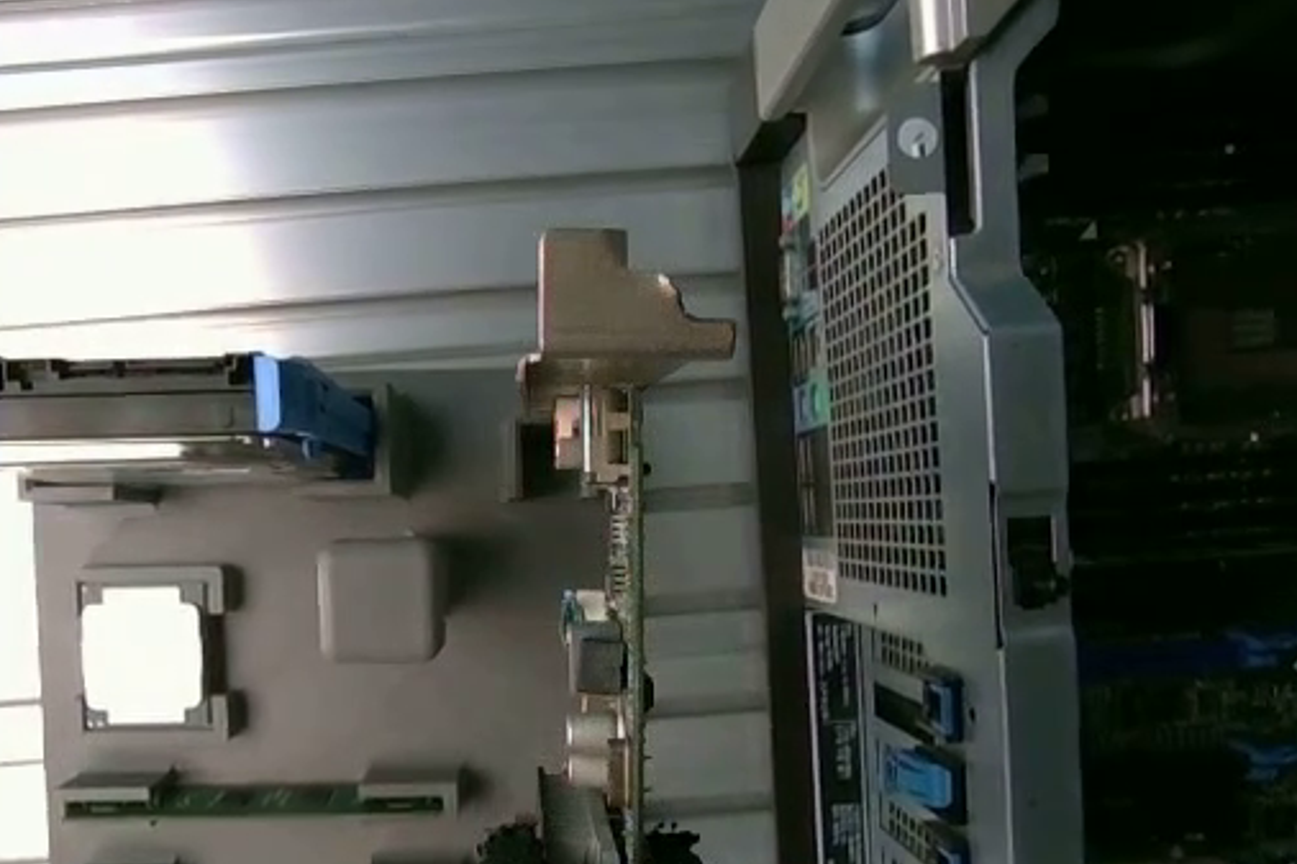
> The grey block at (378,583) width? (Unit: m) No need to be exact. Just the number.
0.03
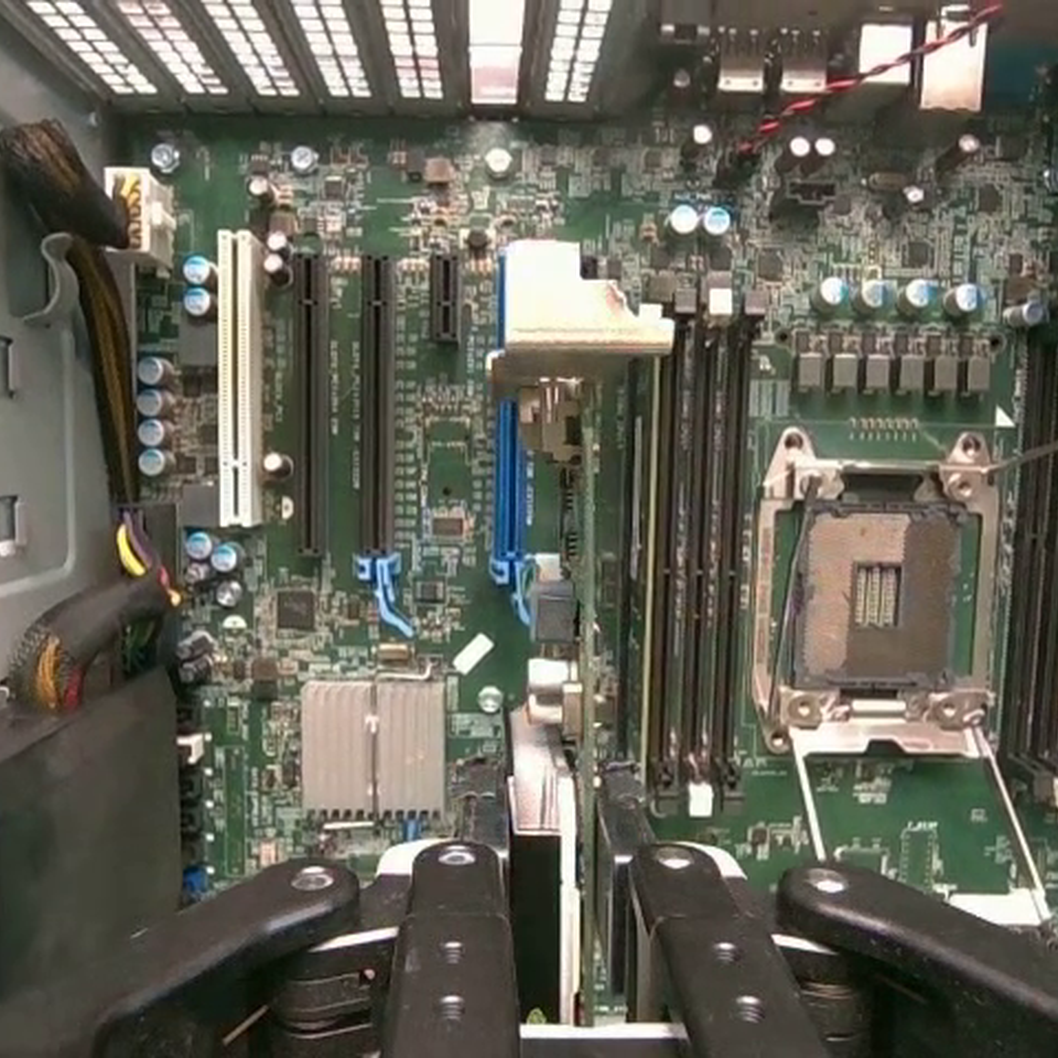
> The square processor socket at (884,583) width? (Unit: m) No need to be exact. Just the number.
0.06
